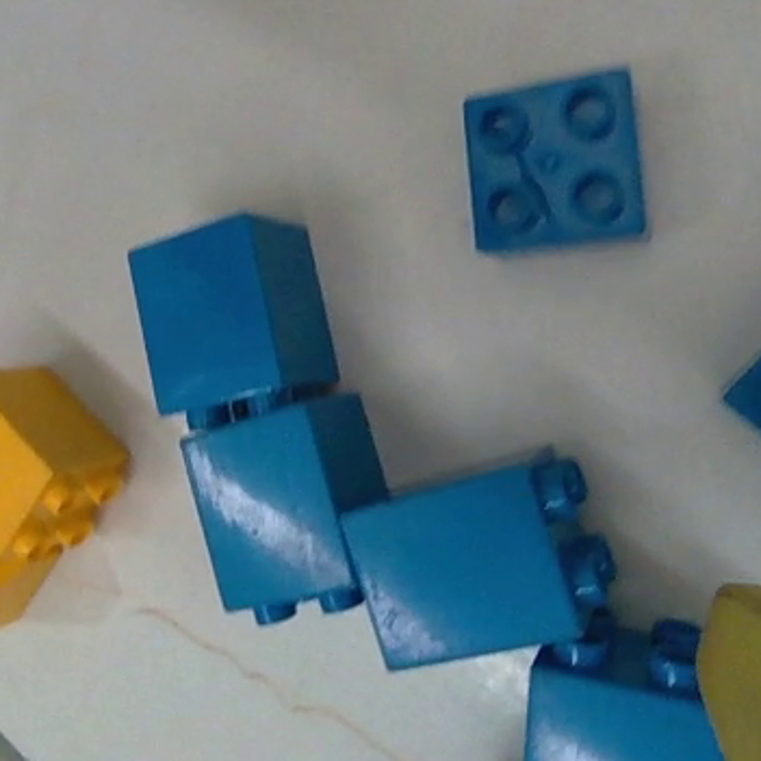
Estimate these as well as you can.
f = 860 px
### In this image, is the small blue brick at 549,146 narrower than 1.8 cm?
no

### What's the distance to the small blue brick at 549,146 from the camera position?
Roughly 0.164 m from the viewpoint.

